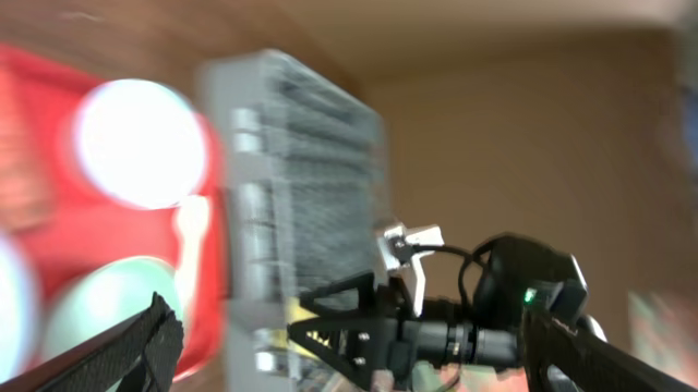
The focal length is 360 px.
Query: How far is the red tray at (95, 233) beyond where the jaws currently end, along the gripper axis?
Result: 20.0 cm
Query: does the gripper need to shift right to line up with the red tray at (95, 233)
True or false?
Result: false
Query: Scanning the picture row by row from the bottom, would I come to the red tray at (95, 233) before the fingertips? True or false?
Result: false
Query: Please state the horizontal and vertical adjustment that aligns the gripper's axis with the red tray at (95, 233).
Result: left: 23.1 cm, down: 9.8 cm
